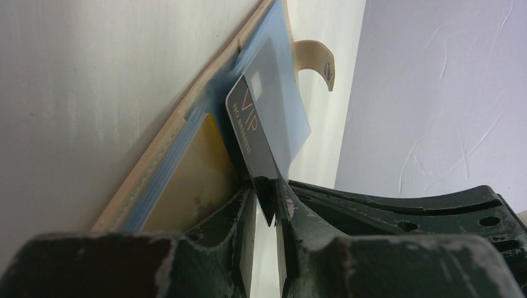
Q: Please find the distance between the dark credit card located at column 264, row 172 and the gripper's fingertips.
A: 1.0 cm
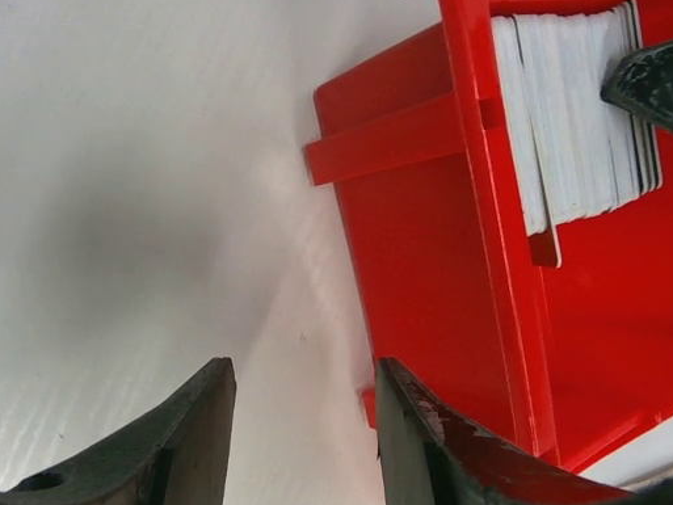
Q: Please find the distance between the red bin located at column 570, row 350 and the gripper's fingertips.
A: 15.9 cm
